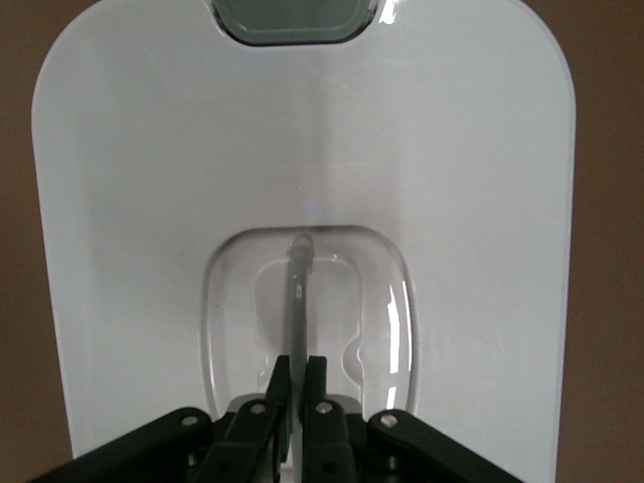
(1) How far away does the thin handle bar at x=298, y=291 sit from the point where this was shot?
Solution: 6.8 inches.
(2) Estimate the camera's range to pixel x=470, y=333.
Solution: 7.0 inches.
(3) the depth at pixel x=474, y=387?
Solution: 7.1 inches.
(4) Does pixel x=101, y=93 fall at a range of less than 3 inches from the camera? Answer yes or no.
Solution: No.
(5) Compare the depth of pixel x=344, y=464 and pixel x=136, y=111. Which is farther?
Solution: Pixel x=136, y=111.
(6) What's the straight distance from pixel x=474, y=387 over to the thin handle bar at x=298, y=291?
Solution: 3.7 inches.
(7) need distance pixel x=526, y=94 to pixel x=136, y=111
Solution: 6.3 inches.
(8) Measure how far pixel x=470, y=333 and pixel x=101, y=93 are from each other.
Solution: 7.5 inches.
